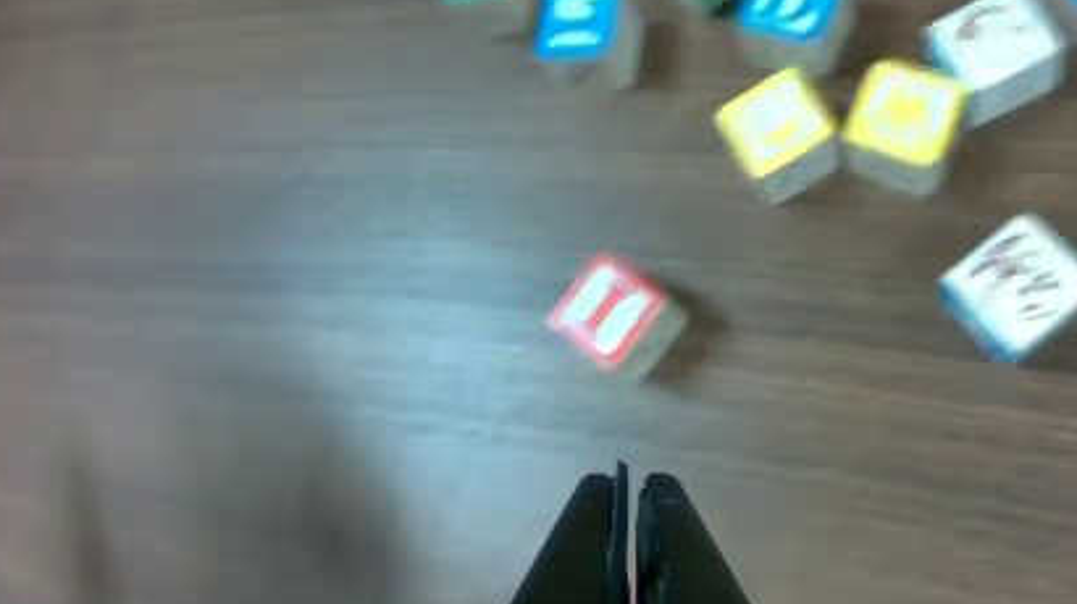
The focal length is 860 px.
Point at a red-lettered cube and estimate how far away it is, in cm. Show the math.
Location: (615, 311)
Endpoints: (573, 284), (663, 353)
Apparent size = √((663 - 573)² + (353 - 284)²) = 113 px
Real size ≈ 3.9 cm
Distance from the camera = focal length × real size / apparent size = 860 × 3.9 / 113 = 29.7 cm
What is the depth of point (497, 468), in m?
0.307
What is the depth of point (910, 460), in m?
0.264
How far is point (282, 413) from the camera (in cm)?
34.4
